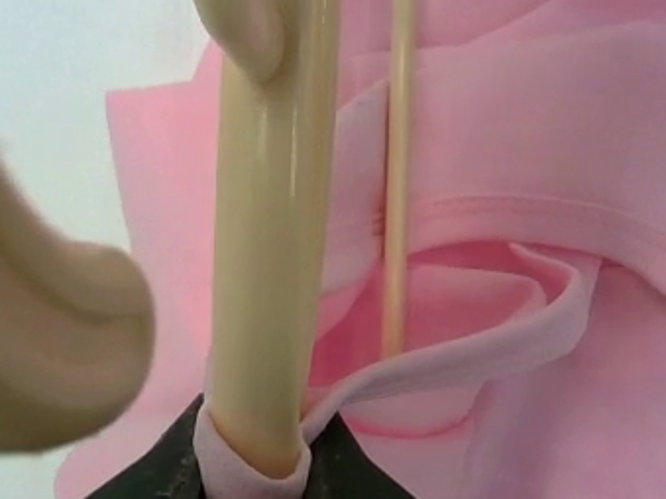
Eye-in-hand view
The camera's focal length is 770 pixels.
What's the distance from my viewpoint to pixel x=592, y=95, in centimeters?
22.9 cm.

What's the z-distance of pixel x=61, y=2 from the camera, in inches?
It's roughly 11.3 in from the lens.

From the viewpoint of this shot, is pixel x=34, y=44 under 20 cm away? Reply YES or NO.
NO

